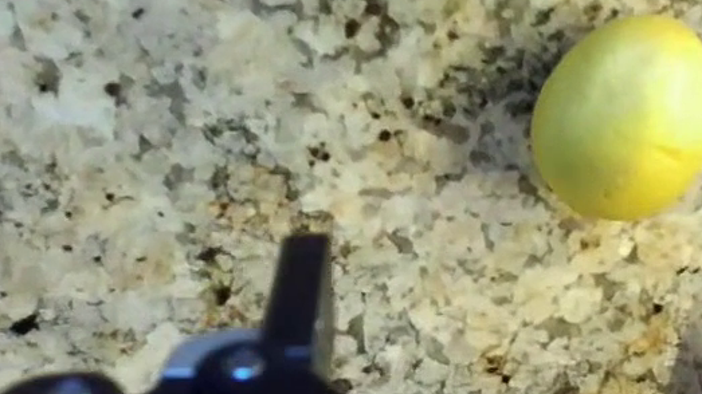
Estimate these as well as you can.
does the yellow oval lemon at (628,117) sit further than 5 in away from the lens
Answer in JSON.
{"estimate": true}
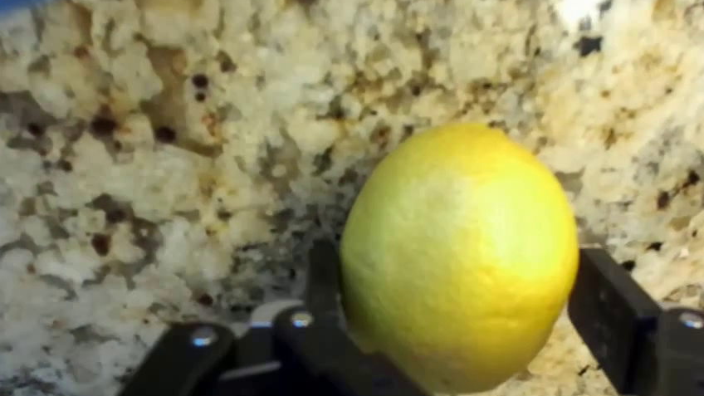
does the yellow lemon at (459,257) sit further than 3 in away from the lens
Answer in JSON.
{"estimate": true}
